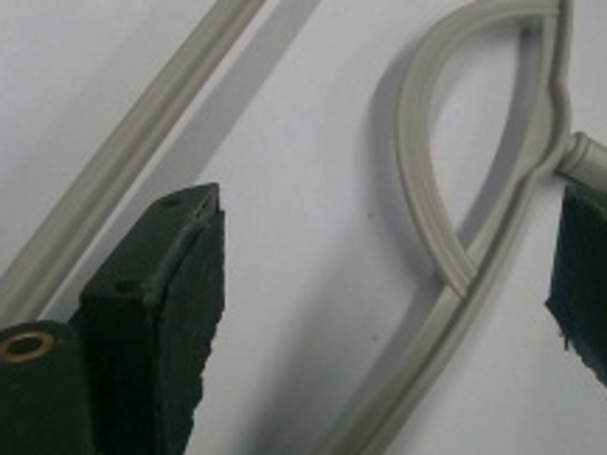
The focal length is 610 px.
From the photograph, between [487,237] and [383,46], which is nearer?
[487,237]

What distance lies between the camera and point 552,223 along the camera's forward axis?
181mm

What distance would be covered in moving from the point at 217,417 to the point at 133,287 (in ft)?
0.258

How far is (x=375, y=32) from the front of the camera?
0.670 feet

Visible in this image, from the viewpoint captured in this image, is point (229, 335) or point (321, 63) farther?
point (321, 63)

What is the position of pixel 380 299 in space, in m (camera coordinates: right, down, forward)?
(0.021, 0.019, 0.162)

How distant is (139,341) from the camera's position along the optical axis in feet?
0.234

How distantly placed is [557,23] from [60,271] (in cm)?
19.1

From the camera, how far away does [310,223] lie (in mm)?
168

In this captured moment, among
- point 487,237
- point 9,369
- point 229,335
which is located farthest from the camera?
point 487,237

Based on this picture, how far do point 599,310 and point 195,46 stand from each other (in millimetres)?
145

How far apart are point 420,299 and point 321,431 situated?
0.043m

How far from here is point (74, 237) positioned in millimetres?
156

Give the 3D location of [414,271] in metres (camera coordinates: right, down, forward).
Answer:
(0.031, 0.012, 0.167)

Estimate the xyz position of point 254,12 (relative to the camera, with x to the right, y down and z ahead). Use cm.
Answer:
(-1.6, -7.1, 19.9)

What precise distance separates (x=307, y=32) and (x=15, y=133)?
0.094m

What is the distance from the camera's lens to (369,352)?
0.507 ft

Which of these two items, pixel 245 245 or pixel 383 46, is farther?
pixel 383 46

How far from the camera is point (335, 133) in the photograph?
0.183 meters

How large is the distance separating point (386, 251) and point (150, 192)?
66 millimetres

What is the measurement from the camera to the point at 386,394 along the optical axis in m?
0.150

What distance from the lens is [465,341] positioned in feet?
0.525

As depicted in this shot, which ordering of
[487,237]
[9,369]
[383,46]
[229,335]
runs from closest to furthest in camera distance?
[9,369]
[229,335]
[487,237]
[383,46]
